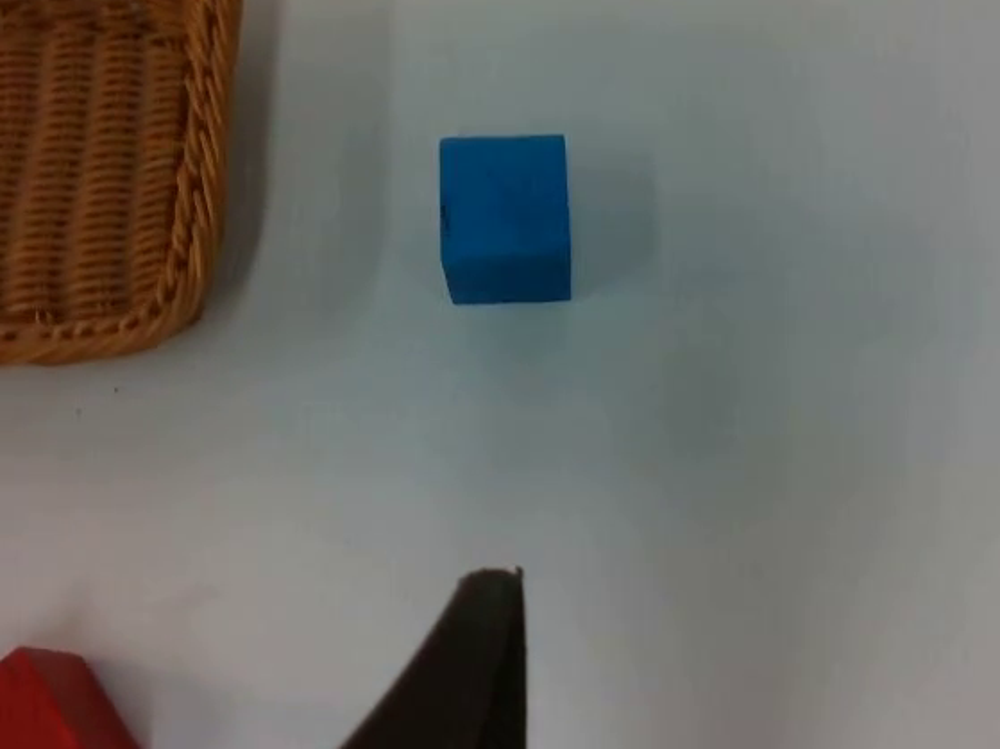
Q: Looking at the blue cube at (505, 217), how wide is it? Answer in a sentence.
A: It's about 2 in across.
